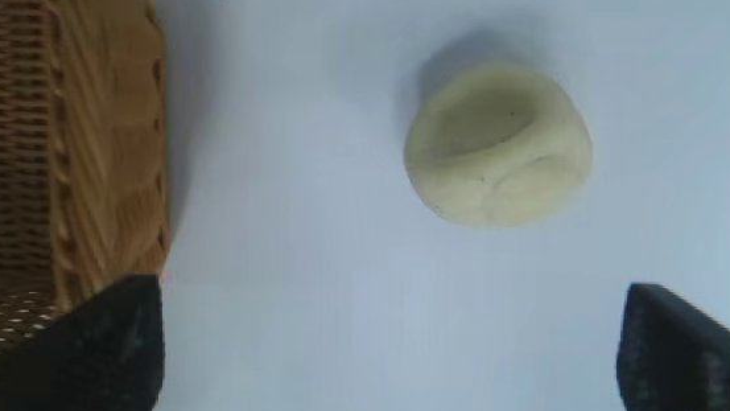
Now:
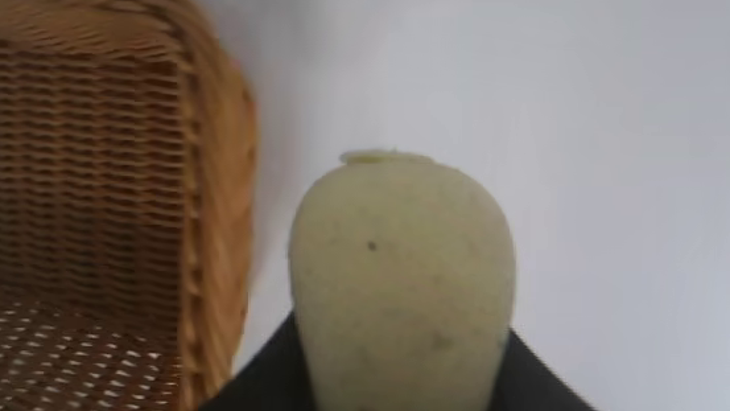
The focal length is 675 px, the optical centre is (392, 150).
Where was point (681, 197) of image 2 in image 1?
[568, 57]
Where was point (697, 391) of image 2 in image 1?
[615, 260]
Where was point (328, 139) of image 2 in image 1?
[216, 60]
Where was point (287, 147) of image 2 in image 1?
[178, 75]
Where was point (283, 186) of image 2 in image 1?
[179, 117]
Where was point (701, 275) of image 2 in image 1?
[600, 135]
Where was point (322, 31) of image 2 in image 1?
out of view
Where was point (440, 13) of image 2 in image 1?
out of view
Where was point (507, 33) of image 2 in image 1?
out of view
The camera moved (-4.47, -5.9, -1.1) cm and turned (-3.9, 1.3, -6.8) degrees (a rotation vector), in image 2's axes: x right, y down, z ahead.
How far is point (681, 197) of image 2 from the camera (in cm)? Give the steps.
Same point in image 1: (568, 57)
Lens distortion: small
With the camera's turn undone = (568, 57) rotated by (3.9, -1.3, 6.8) degrees = (566, 31)
Disparity in y = 31 - 197 = -166 px
Pixels from centre = 31 - 150 = -119 px
Depth = (focal length * move down - pixels from centre * move ahead) / disparity = (675 * (-5.9) - (-119) * (-1.1)) / (-166) = (-3982.5 - 130.9) / (-166) = -4113.4 / (-166) = 24.8 cm
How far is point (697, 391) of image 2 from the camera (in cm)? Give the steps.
Same point in image 1: (615, 260)
Lens distortion: small
With the camera's turn undone = (615, 260) rotated by (3.9, -1.3, 6.8) degrees = (584, 237)
Disparity in y = 237 - 391 = -154 px
Pixels from centre = 237 - 150 = 87 px
Depth = (focal length * move down - pixels from centre * move ahead) / disparity = (675 * (-5.9) - 87 * (-1.1)) / (-154) = (-3982.5 - (-95.7)) / (-154) = -3886.8 / (-154) = 25.2 cm
